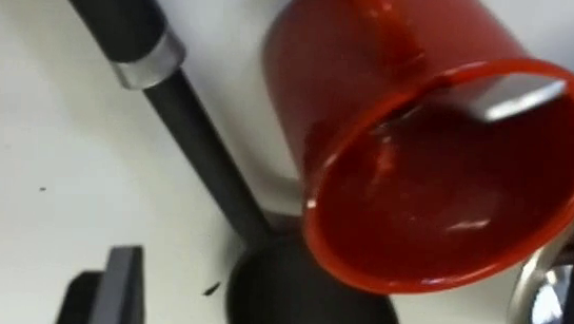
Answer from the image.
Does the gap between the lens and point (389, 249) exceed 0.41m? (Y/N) N
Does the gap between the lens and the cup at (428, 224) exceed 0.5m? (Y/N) N
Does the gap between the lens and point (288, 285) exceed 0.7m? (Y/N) N
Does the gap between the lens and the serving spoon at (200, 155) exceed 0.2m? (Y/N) Y
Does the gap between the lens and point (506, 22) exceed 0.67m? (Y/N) N
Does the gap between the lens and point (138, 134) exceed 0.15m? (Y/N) Y
